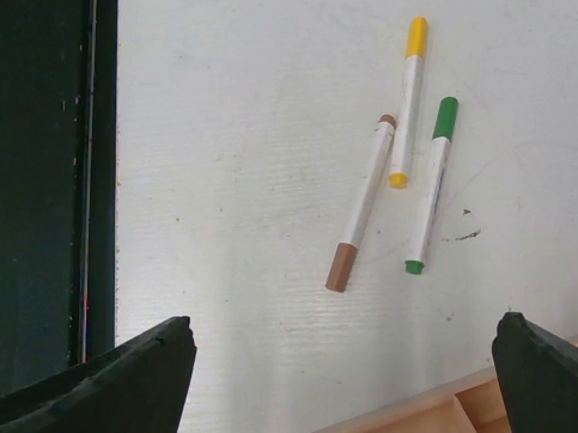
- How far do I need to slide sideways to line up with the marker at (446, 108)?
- 2.7 inches to the right
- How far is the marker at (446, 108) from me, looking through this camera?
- Approx. 13.7 inches
